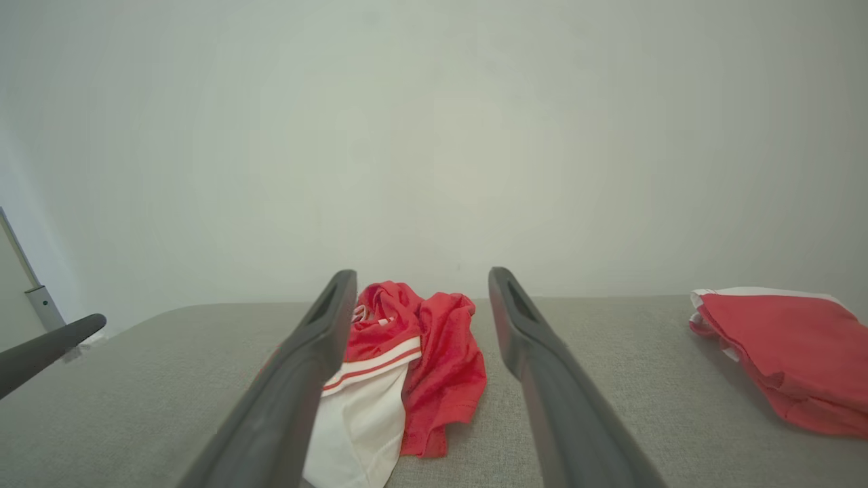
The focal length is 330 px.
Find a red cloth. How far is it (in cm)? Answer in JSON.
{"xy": [444, 383], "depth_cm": 27.5}
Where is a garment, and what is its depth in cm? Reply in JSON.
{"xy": [794, 337], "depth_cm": 27.1}
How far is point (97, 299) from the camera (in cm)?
94.4
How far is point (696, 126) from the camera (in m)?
0.500
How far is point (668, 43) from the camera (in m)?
0.474
